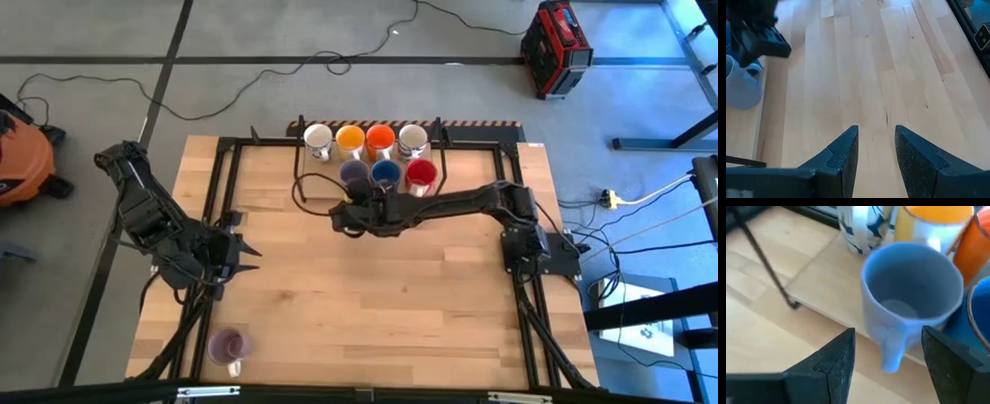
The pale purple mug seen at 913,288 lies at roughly 19.4cm from the camera.
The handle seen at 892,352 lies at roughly 13.8cm from the camera.
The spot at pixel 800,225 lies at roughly 39.8cm from the camera.
